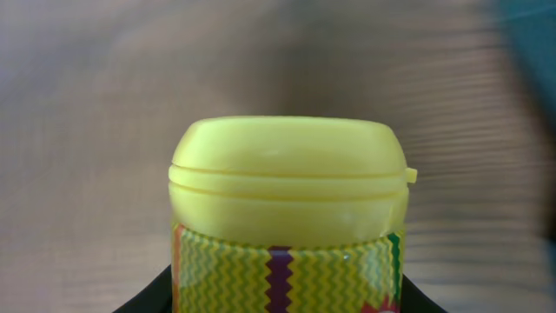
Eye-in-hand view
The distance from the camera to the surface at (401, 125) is 22.3 cm.
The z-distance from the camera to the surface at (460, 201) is 21.5 cm.
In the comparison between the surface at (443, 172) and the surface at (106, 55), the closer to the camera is the surface at (443, 172).
